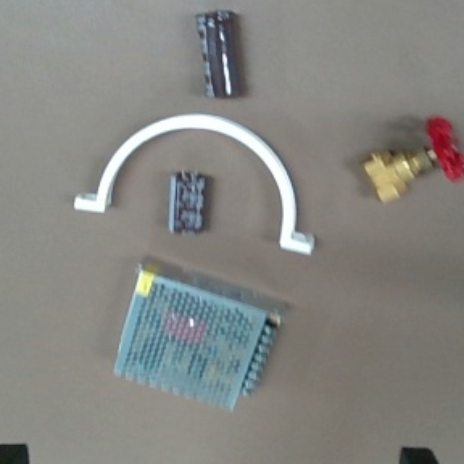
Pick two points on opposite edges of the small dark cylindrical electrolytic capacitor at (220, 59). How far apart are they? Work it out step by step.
Actual size ~ 6.2 cm
Opposite edges: (215, 12), (225, 97)
Size in the image = sqrt((225 - 215)**2 + (97 - 12)**2) = 86 px
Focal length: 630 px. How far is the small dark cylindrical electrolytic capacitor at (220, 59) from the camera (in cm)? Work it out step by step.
Depth = focal length * actual size / size in the image = 630 * 6.2 / 86 = 45.4 cm
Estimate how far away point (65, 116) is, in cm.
51.4
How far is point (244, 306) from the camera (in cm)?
51.6
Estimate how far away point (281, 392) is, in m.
0.579
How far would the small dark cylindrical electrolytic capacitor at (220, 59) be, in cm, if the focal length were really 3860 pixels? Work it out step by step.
Depth = focal length * actual size / size in the image = 3860 * 6.2 / 86 = 278.3 cm
